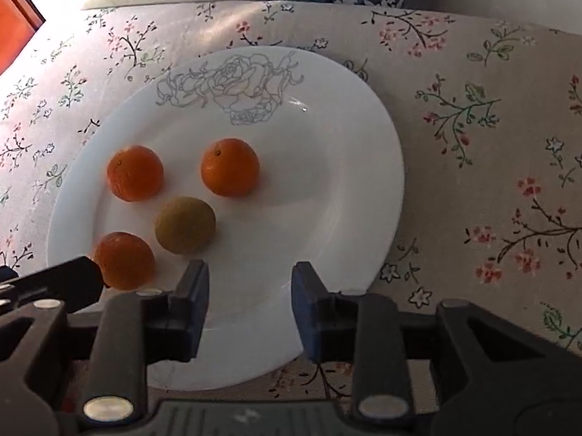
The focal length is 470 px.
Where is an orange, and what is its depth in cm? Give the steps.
Location: (228, 169)
Edge pixels: (200, 167), (259, 167)
Size in the image = 259 − 200 = 59 px
Physical size ≈ 2.9 cm
Depth = focal length × physical size ÷ size in the image = 470 × 2.9 ÷ 59 = 23.1 cm
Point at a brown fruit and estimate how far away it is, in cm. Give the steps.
Location: (187, 223)
Edge pixels: (154, 225), (215, 225)
Size in the image = 215 − 154 = 61 px
Physical size ≈ 3.0 cm
Depth = focal length × physical size ÷ size in the image = 470 × 3.0 ÷ 61 = 23.1 cm
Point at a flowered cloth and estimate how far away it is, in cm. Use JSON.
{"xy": [549, 209], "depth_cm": 17.5}
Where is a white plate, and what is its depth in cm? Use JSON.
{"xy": [326, 200], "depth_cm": 21.8}
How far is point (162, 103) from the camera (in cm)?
29.5
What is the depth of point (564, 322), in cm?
14.8
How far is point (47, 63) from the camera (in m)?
0.418
